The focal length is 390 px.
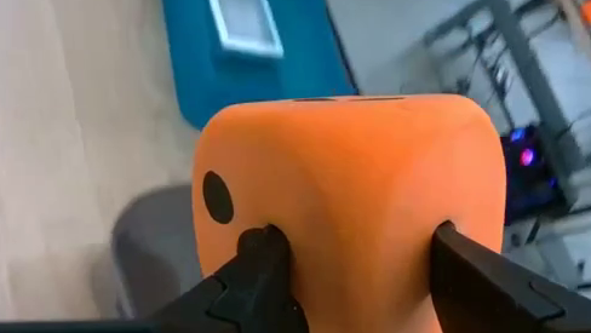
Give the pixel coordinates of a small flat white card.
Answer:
(239, 4)

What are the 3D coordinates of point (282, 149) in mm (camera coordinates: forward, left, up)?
(89, 3, 4)

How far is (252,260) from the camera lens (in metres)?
0.081

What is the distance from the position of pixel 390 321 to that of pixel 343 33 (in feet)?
7.039

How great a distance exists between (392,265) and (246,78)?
0.970 ft

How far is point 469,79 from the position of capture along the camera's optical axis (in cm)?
268.6

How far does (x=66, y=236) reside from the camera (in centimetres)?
22.9

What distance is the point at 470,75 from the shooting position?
8.767 ft

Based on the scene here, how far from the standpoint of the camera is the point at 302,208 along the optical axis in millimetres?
88

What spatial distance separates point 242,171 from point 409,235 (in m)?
0.045

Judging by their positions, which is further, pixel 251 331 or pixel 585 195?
pixel 585 195

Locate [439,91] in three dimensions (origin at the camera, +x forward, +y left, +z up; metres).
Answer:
(2.545, -0.951, 0.496)

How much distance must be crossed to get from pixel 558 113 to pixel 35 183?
2.514 meters

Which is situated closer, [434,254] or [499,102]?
[434,254]

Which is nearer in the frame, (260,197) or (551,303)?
(551,303)

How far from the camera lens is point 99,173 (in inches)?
9.93

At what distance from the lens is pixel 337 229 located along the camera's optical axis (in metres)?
0.082

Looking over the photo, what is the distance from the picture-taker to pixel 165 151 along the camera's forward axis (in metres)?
0.284
